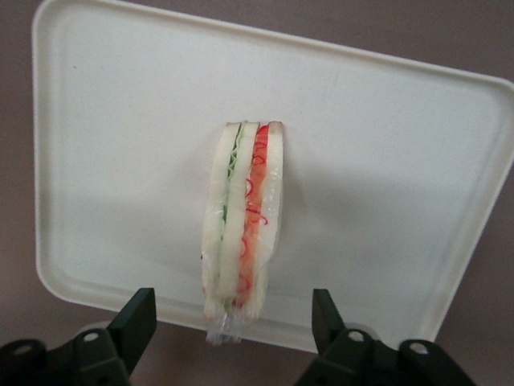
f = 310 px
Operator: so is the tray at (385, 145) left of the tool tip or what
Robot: No
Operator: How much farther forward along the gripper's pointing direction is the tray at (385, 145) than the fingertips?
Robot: 10.1cm
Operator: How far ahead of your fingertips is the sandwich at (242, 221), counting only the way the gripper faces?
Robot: 5.1cm
